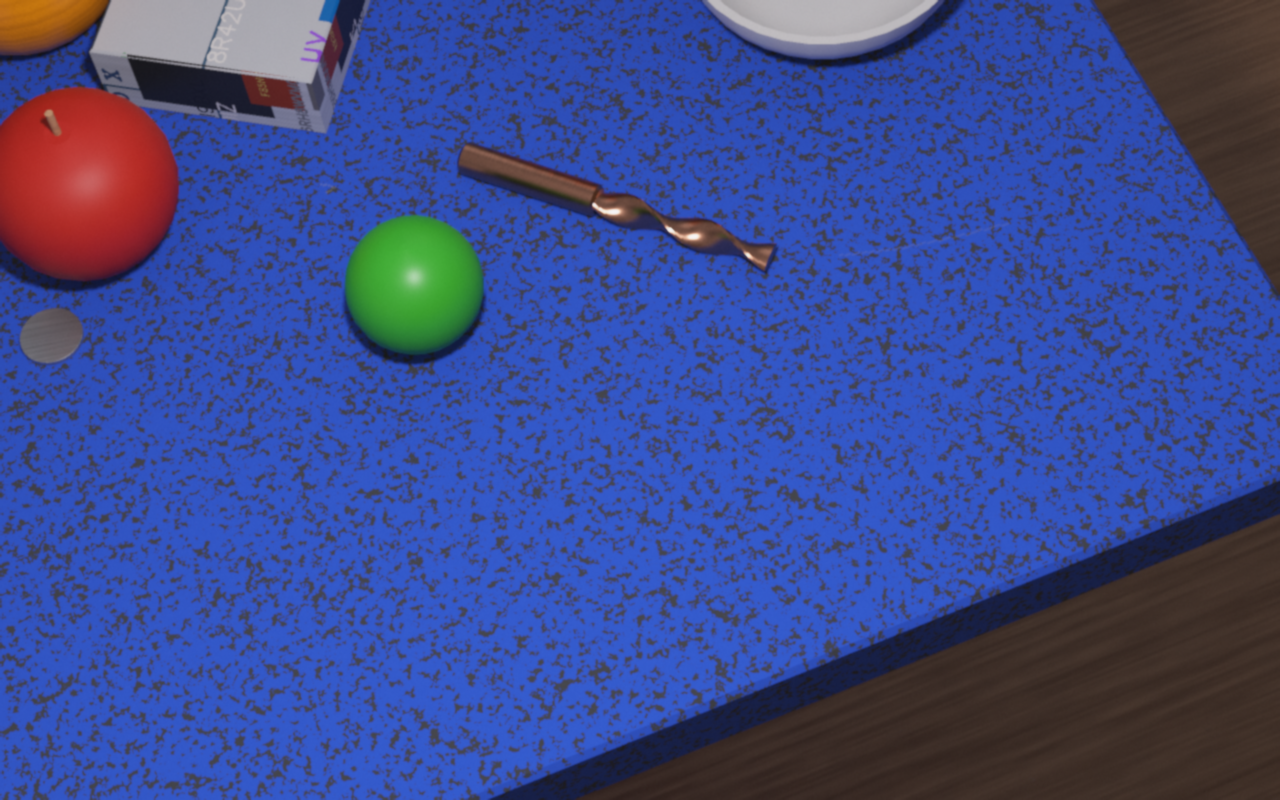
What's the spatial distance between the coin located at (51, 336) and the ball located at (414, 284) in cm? About 12.7 cm
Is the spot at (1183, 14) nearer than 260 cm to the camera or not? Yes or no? Yes
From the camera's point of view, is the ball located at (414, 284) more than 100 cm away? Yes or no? No
